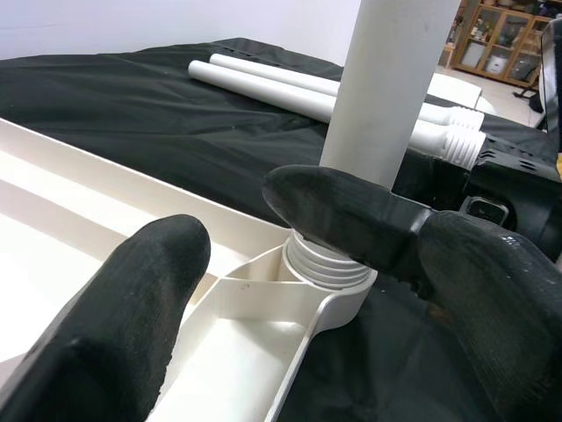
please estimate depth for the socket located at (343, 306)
It's roughly 18.8 cm from the lens.

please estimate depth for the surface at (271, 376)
It's roughly 17.4 cm from the lens.

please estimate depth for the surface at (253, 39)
It's roughly 87.9 cm from the lens.

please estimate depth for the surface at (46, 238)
It's roughly 22.3 cm from the lens.

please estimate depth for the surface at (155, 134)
It's roughly 37.7 cm from the lens.

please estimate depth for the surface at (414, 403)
It's roughly 18.2 cm from the lens.

